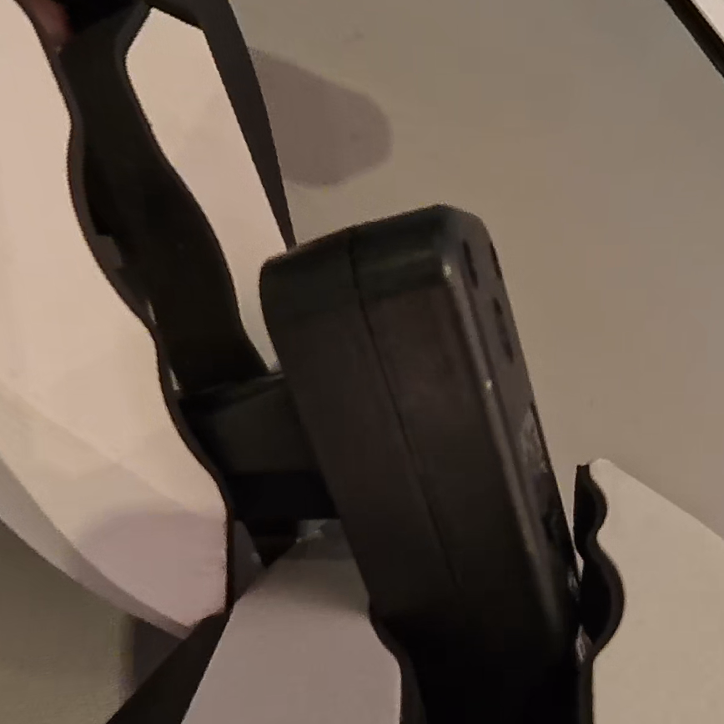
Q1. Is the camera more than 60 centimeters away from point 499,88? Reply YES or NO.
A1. NO

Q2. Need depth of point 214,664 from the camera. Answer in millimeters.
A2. 84 millimeters

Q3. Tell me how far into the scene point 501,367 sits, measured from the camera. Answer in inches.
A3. 3.2 inches

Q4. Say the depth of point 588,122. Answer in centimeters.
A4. 25.5 centimeters

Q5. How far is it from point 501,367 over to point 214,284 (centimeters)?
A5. 5.7 centimeters

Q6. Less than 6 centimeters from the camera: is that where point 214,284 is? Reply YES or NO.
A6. NO

